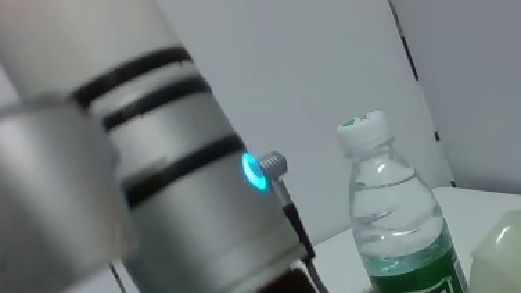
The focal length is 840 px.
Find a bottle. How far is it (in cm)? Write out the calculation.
Pixel: (401, 233)
Opposite edges: (364, 261), (447, 232)
Size in the image = √((447 − 364)² + (261 − 232)²) = 88 px
True size ≈ 5.7 cm
Distance = focal length × true size / size in the image = 840 × 5.7 / 88 = 54.4 cm
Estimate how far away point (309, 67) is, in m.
0.934
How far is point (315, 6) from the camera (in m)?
0.924
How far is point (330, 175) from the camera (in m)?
0.964
